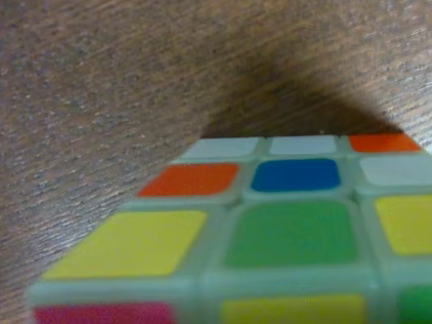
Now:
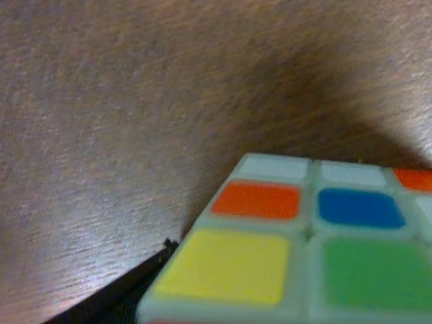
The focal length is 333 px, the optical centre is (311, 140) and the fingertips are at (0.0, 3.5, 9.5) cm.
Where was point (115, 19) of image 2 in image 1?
[51, 10]
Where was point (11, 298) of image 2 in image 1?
out of view
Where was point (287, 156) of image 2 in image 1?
[239, 137]
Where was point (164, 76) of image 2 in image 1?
[111, 65]
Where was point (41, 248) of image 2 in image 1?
[14, 253]
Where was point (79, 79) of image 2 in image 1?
[24, 77]
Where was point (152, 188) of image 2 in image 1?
[115, 181]
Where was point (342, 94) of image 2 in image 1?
[295, 64]
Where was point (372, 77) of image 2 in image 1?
[323, 42]
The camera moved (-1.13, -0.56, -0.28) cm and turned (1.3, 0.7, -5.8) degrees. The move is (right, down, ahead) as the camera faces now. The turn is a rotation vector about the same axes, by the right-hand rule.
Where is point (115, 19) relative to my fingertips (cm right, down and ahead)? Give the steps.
In image 1: (51, 10)
Lens distortion: small
With the camera's turn undone = (51, 10) rotated by (-1.3, -0.7, 5.8) degrees = (61, -8)
Shift in x = 61 - 115 = -54 px
Pixels from centre = 61 - 311 = -250 px
Depth = (focal length · move right - pixels from centre · move ahead) / shift = (333 · (-1.13) - (-250) · (-0.28)) / (-54) = (-376.29 - 70) / (-54) = -446.29 / (-54) = 8.3 cm
Right of the camera = (x - centre x) · depth / focal length = (115 - 311) · 8.3 / 333 = -4.9 cm
Down from the camera = (y - centre y) · depth / focal length = (19 - 140) · 8.3 / 333 = -3.0 cm
From the fingertips = (right, down, depth) - fingertips = (-4.9, -3.0, 8.3) - (0.0, 3.5, 9.5) = (-4.9, -6.5, -1.2) cm
Between the fingers? no
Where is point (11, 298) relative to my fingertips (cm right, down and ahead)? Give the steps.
In image 1: out of view, so can't triangulate
Depth ≈ 10.2 cm
Right of the camera = (x - centre x) · depth / focal length = (11 - 311) · 10.2 / 333 = -9.2 cm
Down from the camera = (y - centre y) · depth / focal length = (298 - 140) · 10.2 / 333 = 4.8 cm
From the fingertips = (right, down, depth) - fingertips = (-9.2, 4.8, 10.2) - (0.0, 3.5, 9.5) = (-9.2, 1.3, 0.7) cm
Between the fingers? no
